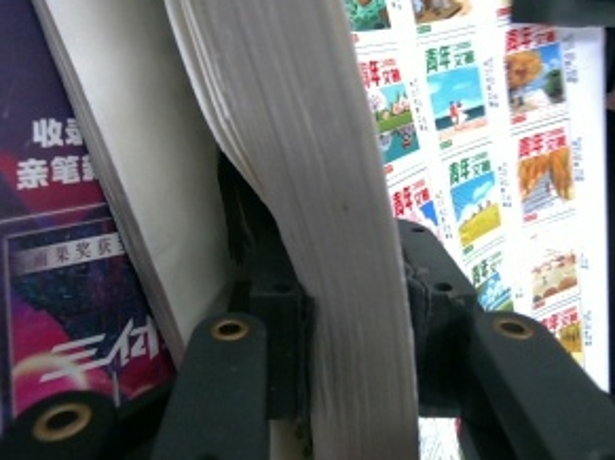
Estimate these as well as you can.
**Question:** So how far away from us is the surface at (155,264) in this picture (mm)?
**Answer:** The depth is 80 mm.

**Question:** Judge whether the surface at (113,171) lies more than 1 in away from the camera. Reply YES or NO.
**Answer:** YES

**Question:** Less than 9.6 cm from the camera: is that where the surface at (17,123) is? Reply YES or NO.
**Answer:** YES

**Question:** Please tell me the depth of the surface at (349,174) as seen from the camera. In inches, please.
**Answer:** Looks like 2.9 in.

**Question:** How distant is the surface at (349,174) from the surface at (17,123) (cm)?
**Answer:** approx 5.6 cm

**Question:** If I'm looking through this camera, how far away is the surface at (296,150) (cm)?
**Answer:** Maybe 7.8 cm.

